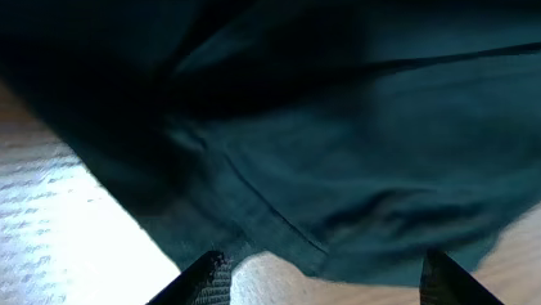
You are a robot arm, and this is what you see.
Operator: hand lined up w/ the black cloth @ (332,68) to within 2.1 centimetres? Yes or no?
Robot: no
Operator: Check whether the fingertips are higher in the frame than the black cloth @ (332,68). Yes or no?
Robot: no
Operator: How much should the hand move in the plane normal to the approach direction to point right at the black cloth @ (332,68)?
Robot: right 0.5 centimetres and up 3.7 centimetres
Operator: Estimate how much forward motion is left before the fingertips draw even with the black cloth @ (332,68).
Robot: 3.2 centimetres
